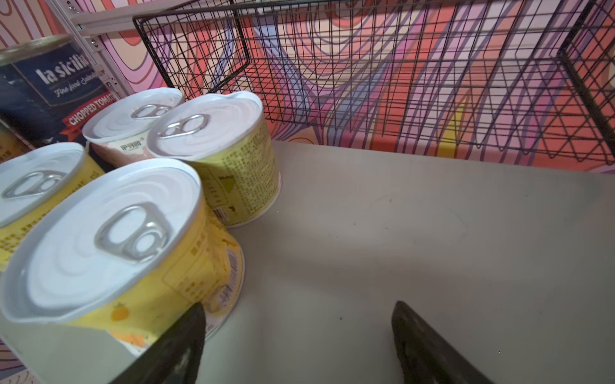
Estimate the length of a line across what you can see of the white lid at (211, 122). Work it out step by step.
True size ≈ 7.3 cm
Edge pixels: (149, 148), (261, 102)
Size in pixels = √((261 - 149)² + (148 - 102)²) = 121 px
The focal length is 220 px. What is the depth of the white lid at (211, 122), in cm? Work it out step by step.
Depth = focal length · true size / size in pixels = 220 · 7.3 / 121 = 13.3 cm
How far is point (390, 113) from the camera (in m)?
0.349
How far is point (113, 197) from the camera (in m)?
0.102
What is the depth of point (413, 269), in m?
0.117
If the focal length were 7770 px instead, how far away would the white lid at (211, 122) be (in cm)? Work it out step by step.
Depth = focal length · true size / size in pixels = 7770 · 7.3 / 121 = 468.8 cm
